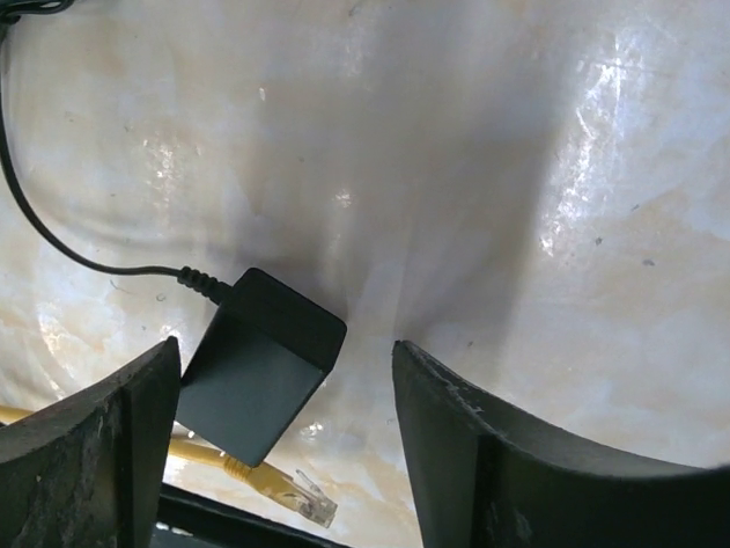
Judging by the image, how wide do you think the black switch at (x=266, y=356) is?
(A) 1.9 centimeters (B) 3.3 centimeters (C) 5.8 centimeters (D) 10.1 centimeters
B
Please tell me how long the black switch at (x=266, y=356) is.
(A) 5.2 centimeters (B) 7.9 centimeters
A
